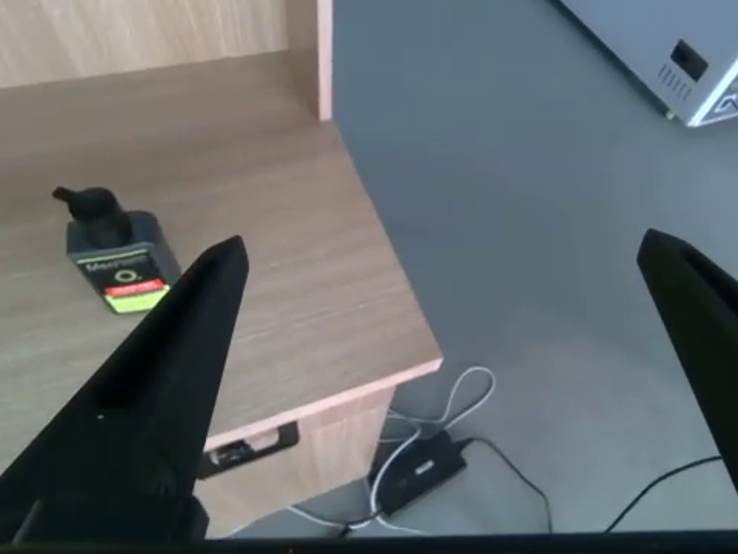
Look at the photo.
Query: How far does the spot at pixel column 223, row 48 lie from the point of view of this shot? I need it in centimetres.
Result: Somewhere near 66.3 centimetres.
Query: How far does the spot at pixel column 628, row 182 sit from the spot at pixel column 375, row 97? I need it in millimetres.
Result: Around 902 millimetres.
